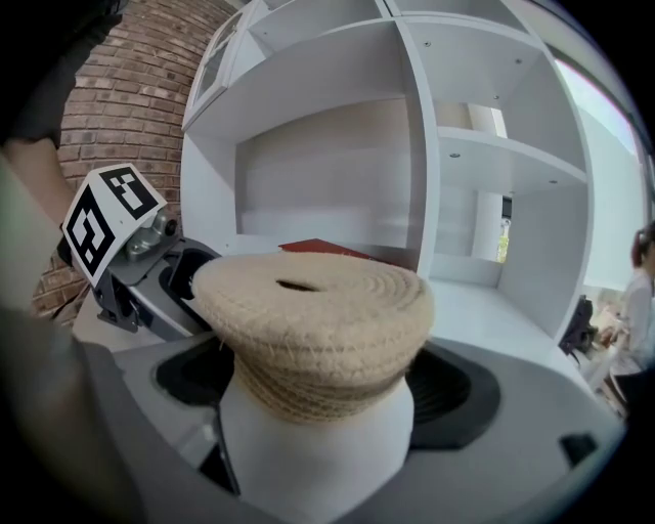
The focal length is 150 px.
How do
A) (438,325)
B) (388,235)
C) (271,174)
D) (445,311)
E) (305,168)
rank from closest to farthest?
1. (438,325)
2. (445,311)
3. (388,235)
4. (305,168)
5. (271,174)

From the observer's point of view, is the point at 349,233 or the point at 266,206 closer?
the point at 349,233

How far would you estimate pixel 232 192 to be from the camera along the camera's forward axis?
608 millimetres

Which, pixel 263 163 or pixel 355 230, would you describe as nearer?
pixel 355 230

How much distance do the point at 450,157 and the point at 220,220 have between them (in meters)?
0.865

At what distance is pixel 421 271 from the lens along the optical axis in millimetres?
161

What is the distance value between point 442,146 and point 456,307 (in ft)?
1.477

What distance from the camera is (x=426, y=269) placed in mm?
159

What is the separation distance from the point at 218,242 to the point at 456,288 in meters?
0.829

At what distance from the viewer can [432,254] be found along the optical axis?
15.3cm

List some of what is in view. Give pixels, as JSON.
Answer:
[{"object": "holder", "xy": [313, 306]}]

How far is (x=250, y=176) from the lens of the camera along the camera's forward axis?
2.169 feet

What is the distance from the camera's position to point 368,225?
49.7 cm

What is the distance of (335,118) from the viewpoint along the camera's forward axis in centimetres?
44.1

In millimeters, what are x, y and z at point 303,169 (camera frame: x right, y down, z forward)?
(-76, -351, 543)

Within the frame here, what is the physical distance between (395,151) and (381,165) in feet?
0.208

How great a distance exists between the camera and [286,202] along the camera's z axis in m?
0.611

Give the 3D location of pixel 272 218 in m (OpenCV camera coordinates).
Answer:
(-0.226, -0.188, 0.660)
